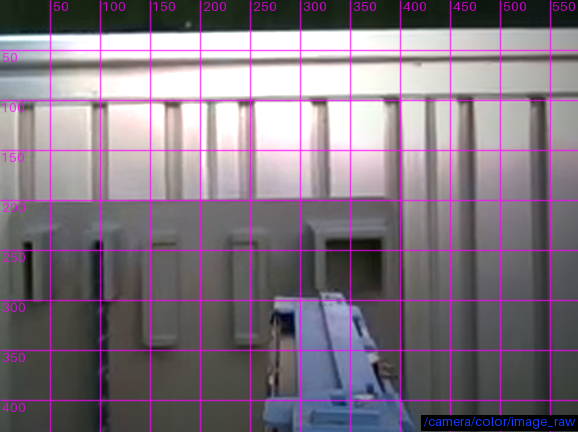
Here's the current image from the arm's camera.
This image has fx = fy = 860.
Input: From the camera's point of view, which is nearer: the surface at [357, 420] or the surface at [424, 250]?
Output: the surface at [357, 420]
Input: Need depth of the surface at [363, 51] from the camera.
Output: 46.2 cm
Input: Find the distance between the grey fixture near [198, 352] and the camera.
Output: 46.1 cm
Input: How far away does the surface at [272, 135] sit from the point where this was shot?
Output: 46.5 cm
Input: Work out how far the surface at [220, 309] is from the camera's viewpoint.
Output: 45.9 cm
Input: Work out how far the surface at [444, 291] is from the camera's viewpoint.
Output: 47.4 cm
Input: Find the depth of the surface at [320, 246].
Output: 42.6 cm
